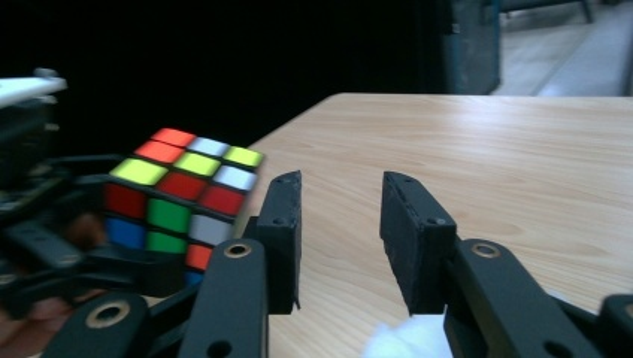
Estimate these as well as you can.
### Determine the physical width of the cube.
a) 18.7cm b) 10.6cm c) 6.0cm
c) 6.0cm

